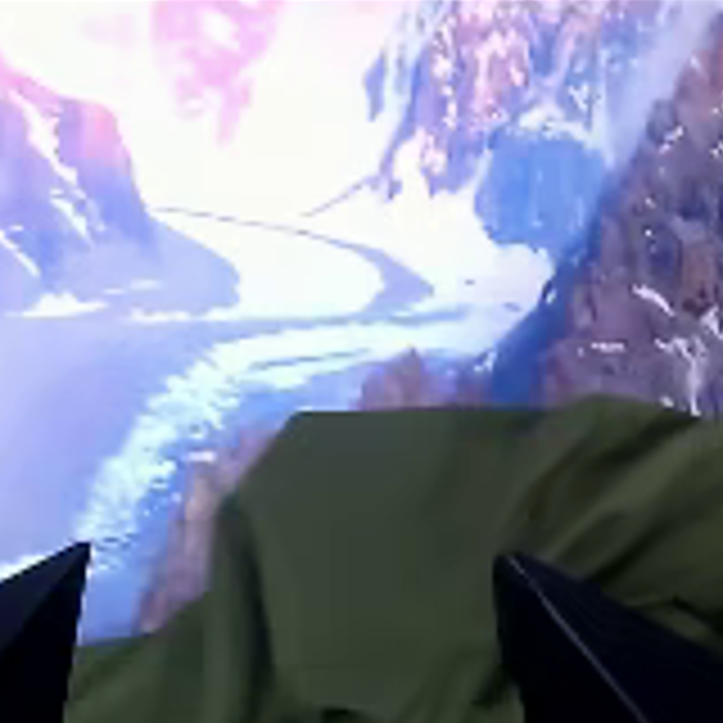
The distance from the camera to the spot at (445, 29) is 0.464 meters.
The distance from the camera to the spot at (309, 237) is 0.445 meters.
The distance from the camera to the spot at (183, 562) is 0.422 meters.
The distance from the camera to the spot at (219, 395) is 0.433 meters.
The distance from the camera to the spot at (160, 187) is 0.429 meters.
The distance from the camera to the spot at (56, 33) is 0.415 meters.
